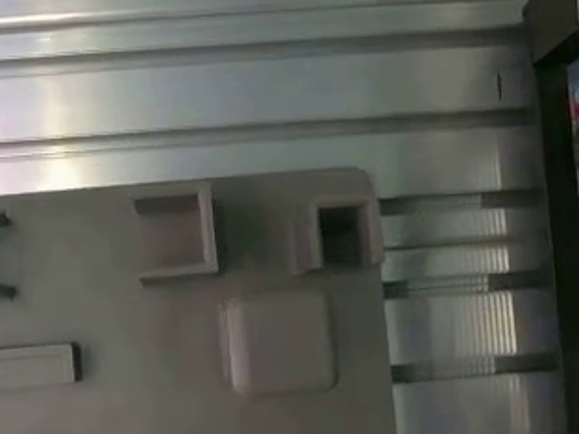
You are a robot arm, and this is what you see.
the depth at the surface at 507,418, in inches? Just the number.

13.9

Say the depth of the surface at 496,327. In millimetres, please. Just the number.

358

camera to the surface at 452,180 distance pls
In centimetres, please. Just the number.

36.6

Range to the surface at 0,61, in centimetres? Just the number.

34.3

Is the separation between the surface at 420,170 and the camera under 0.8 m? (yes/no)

yes

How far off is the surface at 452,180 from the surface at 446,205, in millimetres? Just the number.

13

